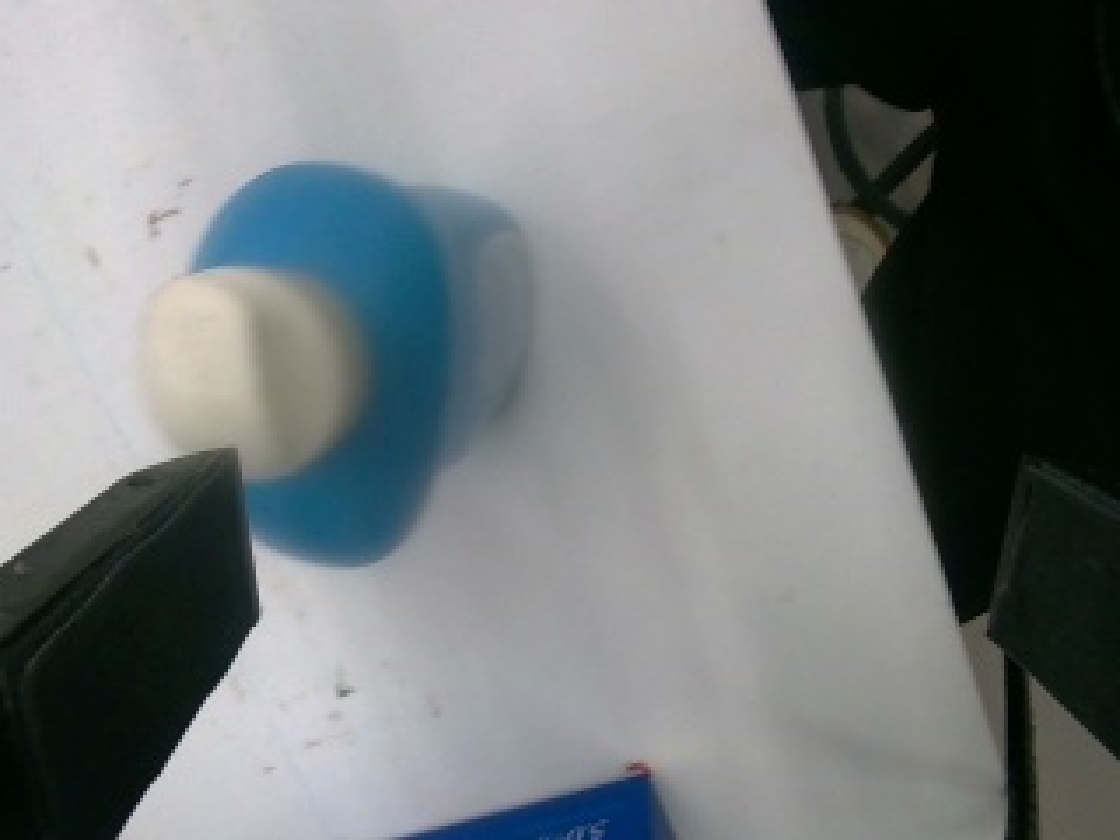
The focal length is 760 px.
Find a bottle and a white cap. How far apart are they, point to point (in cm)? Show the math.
Bottle: pixel (337, 334), depth ≈ 11.9 cm
White cap: pixel (250, 341), depth ≈ 10.8 cm
Gap in the image plane ≈ 1.0 cm
Depth gap = 11.9 − 10.8 = 1.1 cm
Total distance = √(gap in the image plane² + depth gap²) = √(1.0² + 1.1²) = 1.5 cm
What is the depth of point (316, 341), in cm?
11.5
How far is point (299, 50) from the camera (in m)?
0.283
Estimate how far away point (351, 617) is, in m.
0.332
